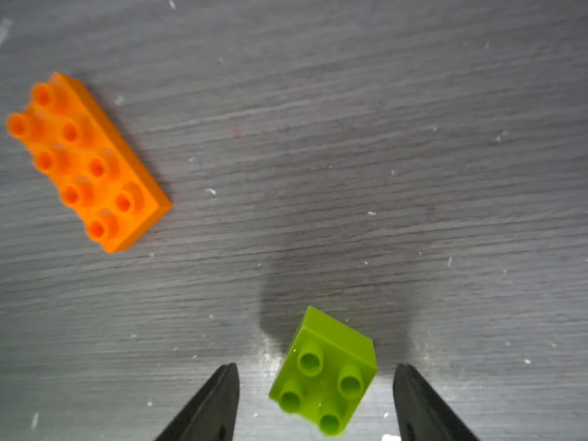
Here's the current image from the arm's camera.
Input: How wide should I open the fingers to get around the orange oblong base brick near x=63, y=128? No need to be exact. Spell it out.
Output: Three centimetres
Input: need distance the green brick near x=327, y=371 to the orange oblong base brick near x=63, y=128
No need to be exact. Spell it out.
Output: Thirteen centimetres
